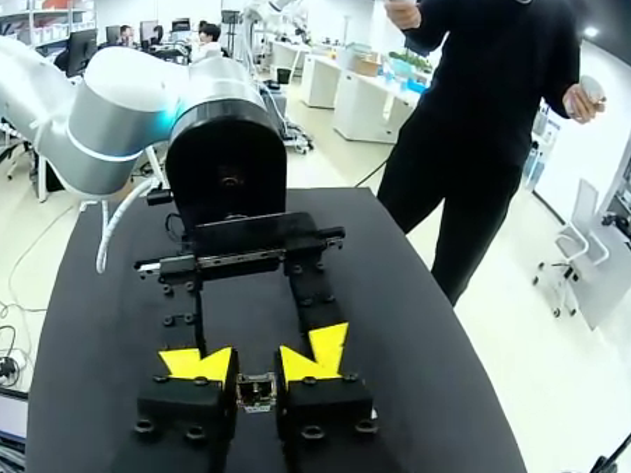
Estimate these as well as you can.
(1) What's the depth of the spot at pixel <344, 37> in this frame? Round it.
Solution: ~4.8 meters
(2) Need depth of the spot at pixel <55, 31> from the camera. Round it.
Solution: ~2.5 meters
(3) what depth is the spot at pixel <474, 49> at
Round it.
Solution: ~0.6 meters
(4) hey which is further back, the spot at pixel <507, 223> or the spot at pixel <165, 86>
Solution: The spot at pixel <507, 223>
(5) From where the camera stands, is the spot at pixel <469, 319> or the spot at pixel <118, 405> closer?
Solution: The spot at pixel <118, 405>
